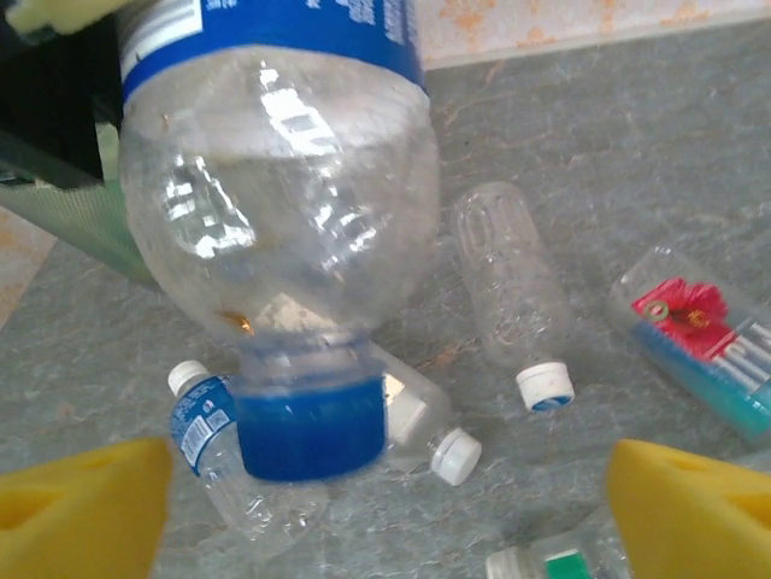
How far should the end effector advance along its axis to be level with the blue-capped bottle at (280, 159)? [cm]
2.0
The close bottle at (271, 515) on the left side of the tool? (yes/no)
Yes
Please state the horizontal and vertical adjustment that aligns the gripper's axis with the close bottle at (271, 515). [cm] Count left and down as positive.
[8.4, 21.6]
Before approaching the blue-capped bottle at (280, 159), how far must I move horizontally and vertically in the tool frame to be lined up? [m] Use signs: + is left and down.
[0.021, -0.055]
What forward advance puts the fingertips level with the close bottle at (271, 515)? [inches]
6.2
